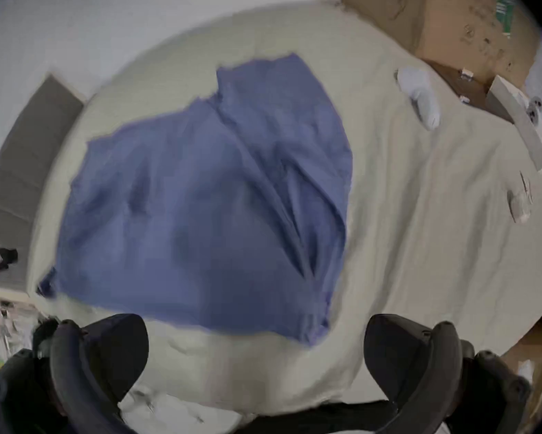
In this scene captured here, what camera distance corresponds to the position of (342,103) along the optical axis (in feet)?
0.833

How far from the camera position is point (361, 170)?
8.53 inches

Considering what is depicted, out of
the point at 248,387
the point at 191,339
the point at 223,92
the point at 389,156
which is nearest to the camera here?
the point at 248,387

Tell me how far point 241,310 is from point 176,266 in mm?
99

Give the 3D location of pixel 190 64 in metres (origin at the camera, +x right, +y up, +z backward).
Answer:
(-0.203, 0.413, -0.391)

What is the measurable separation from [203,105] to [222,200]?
192mm

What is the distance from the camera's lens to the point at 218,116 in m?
0.272

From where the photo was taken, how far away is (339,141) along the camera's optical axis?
9.18 inches

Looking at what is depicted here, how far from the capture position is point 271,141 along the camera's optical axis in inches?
9.69

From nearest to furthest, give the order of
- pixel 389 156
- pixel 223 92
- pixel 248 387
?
pixel 248 387, pixel 389 156, pixel 223 92

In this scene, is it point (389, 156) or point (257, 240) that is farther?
point (389, 156)

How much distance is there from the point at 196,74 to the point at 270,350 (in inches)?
21.30

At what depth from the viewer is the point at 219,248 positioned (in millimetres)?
212

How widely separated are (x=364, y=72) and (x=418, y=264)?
0.332m

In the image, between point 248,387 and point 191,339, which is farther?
point 191,339

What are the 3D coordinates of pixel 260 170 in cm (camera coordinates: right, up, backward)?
(-1.2, 5.6, -23.4)

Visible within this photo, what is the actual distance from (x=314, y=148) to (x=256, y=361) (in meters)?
0.255

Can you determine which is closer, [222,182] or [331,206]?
[331,206]

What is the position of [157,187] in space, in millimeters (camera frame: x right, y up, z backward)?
(-168, 46, -257)

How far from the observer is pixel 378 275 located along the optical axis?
17.7 cm

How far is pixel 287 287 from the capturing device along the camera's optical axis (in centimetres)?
18.4

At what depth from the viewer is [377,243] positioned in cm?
18.8

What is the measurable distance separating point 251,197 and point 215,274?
0.322 ft
